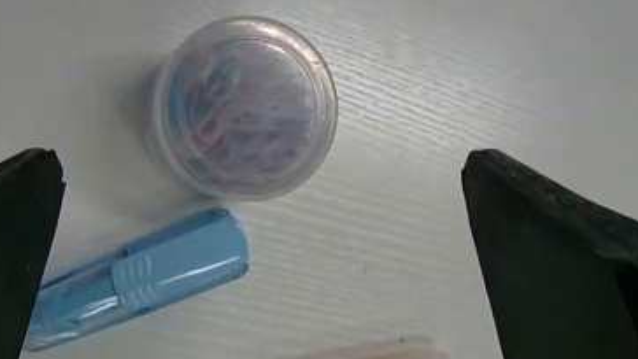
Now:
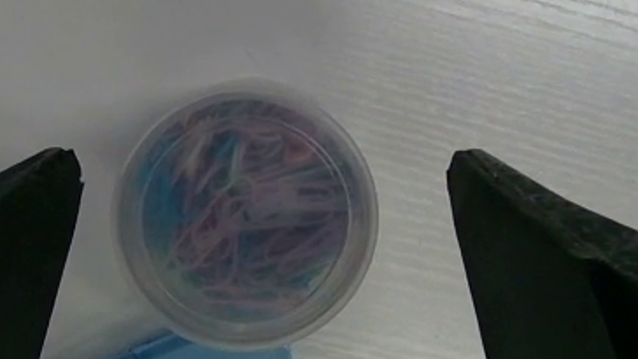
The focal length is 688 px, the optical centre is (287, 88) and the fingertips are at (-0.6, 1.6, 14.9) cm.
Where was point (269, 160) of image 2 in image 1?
[255, 82]
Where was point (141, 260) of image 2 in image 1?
[163, 145]
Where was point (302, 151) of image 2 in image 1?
[278, 78]
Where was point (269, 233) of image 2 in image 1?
[250, 135]
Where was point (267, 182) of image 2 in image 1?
[252, 98]
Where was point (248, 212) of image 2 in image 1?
[237, 118]
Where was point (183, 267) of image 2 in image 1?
[193, 150]
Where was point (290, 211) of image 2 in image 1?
[266, 119]
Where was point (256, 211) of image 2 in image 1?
[243, 117]
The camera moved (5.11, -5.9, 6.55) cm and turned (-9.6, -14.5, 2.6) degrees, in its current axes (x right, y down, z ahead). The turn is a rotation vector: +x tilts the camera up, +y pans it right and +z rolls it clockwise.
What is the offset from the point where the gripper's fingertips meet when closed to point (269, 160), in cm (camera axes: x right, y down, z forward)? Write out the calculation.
In image 1: (255, 82)
Lens distortion: small
With the camera's turn undone = (255, 82) rotated by (9.6, 14.5, -2.6) degrees = (429, -39)
Shift in y = -39 - 160 = -199 px
Pixels from centre = -39 - 88 = -127 px
Depth = (focal length · move down - pixels from centre · move ahead) / shift = (688 · (-5.9) - (-127) · 6.55) / (-199) = (-4059.2 - (-831.85)) / (-199) = -3227.35 / (-199) = 16.2 cm
Right of the camera = (x - centre x) · depth / focal length = (269 - 287) · 16.2 / 688 = -0.4 cm
Down from the camera = (y - centre y) · depth / focal length = (160 - 88) · 16.2 / 688 = 1.7 cm
Offset = (right, down, depth) - fingertips = (-0.4, 1.7, 16.2) - (-0.6, 1.6, 14.9) = (0.2, 0.1, 1.3) cm
Between the fingers? maybe
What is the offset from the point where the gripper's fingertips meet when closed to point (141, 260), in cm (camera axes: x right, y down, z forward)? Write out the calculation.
In image 1: (163, 145)
Lens distortion: small
With the camera's turn undone = (163, 145) rotated by (9.6, 14.5, -2.6) degrees = (339, 30)
Shift in y = 30 - 260 = -230 px
Pixels from centre = 30 - 88 = -58 px
Depth = (focal length · move down - pixels from centre · move ahead) / shift = (688 · (-5.9) - (-58) · 6.55) / (-230) = (-4059.2 - (-379.9)) / (-230) = -3679.3 / (-230) = 16.0 cm
Right of the camera = (x - centre x) · depth / focal length = (141 - 287) · 16.0 / 688 = -3.4 cm
Down from the camera = (y - centre y) · depth / focal length = (260 - 88) · 16.0 / 688 = 4.0 cm
Offset = (right, down, depth) - fingertips = (-3.4, 4.0, 16.0) - (-0.6, 1.6, 14.9) = (-2.8, 2.4, 1.1) cm
Between the fingers? no
